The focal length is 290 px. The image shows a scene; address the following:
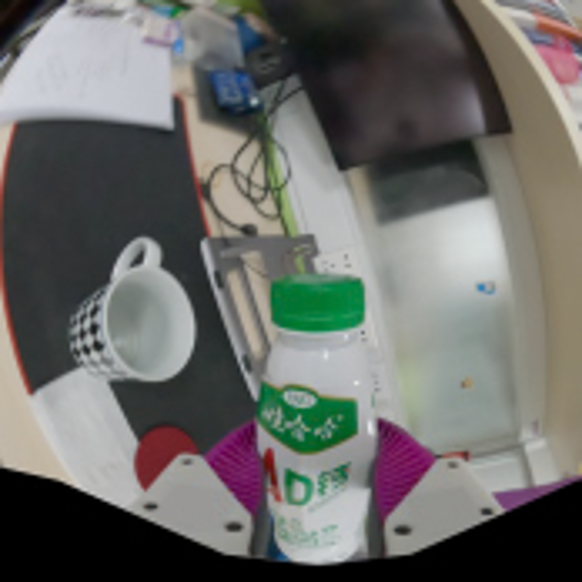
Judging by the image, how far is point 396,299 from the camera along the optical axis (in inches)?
30.30

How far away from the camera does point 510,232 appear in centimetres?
58.7

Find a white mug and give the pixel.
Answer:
[135,322]

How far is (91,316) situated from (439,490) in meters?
0.30

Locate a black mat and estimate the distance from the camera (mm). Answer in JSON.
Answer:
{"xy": [95, 195], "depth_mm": 340}

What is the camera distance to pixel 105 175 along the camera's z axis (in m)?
0.35

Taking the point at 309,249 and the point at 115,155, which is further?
the point at 309,249

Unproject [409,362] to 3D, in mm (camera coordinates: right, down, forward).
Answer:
(347, 212, 793)

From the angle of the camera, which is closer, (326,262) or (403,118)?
(403,118)

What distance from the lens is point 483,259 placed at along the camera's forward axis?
2.102 feet

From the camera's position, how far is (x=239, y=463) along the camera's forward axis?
9.4 centimetres

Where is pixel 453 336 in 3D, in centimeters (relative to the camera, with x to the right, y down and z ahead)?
(45.1, 12.5, 72.1)

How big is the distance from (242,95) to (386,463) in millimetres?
789

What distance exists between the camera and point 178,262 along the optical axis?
467 millimetres

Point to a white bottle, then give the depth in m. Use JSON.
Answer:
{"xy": [312, 413], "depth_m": 0.093}

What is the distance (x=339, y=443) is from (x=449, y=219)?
72.7 cm

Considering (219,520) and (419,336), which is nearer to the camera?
(219,520)

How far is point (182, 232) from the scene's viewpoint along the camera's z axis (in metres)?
0.48

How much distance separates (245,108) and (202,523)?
0.80 meters

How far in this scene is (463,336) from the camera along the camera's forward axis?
709 mm
